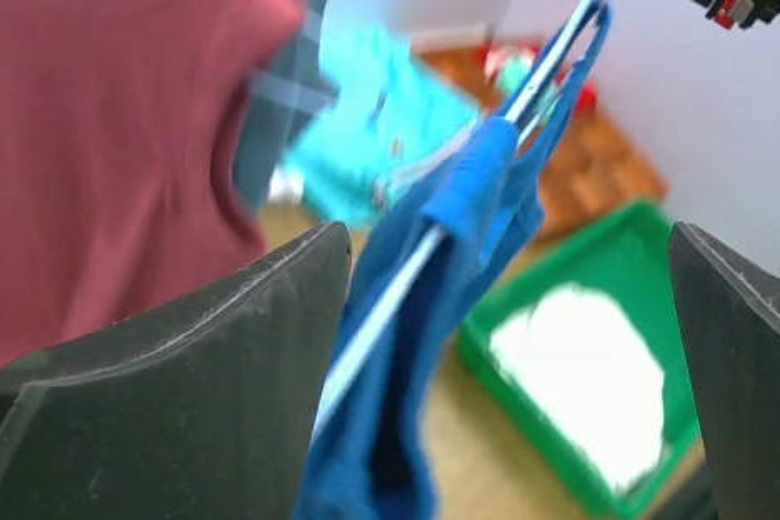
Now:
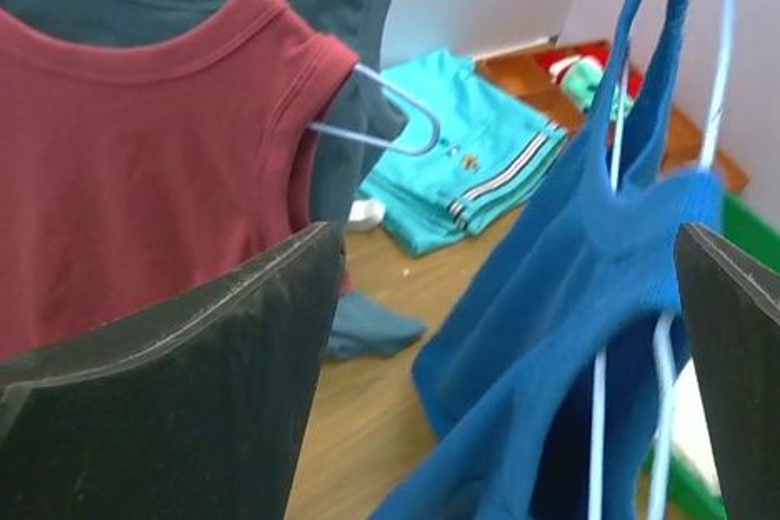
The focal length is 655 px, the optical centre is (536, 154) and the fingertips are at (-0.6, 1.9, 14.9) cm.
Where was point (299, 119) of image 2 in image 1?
[233, 75]
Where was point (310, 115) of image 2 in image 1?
[245, 74]
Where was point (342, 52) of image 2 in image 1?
[285, 11]
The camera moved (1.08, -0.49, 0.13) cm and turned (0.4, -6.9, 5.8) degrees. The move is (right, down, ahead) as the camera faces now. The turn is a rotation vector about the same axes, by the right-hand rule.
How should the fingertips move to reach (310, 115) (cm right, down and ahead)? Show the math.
Match in image 1: (245, 74)
Lens distortion: small, but there's too little parallax to triangulate reliably
Estimated depth ≈ 34.8 cm
Right of the camera = (x - centre x) × depth / focal length = (310 - 536) × 34.8 / 655 = -12.0 cm
Down from the camera = (y - centre y) × depth / focal length = (115 - 154) × 34.8 / 655 = -2.1 cm
Offset = (right, down, depth) - fingertips = (-12.0, -2.1, 34.8) - (-0.6, 1.9, 14.9) = (-11.4, -4.0, 19.9) cm
Is that point where the fingertips would close? no
